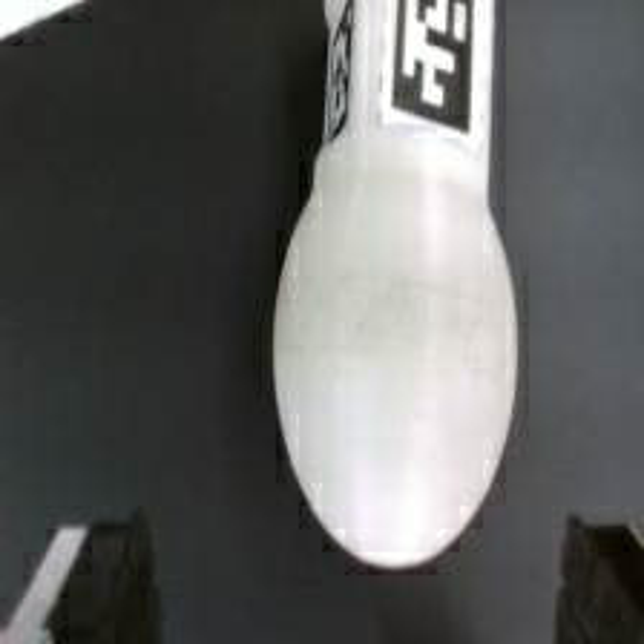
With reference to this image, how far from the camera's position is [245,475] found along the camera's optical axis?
148 millimetres

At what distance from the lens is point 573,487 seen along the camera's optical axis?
15.1 cm

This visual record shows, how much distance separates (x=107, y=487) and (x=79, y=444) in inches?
0.48

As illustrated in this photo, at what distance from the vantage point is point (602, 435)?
0.495 ft

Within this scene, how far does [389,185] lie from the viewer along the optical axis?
0.098 metres

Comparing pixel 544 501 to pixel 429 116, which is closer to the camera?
pixel 429 116

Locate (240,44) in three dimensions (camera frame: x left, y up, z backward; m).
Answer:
(0.028, 0.050, -0.148)

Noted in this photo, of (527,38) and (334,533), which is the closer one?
(334,533)

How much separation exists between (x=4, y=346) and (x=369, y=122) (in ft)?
0.412

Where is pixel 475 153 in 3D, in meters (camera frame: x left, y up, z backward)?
(-0.035, 0.022, -0.108)

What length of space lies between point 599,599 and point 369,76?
2.92 inches

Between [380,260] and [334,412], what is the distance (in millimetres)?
20

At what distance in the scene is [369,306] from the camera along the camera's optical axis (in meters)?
0.092

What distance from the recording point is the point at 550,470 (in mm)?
150

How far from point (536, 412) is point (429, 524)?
7.0 cm

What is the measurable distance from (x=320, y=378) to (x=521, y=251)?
0.088 m

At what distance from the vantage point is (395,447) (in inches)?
3.66

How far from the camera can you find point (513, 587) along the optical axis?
0.150 m

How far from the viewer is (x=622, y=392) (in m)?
0.151

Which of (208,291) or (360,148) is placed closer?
(360,148)

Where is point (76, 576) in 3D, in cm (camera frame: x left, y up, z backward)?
(3.8, -2.2, -6.9)
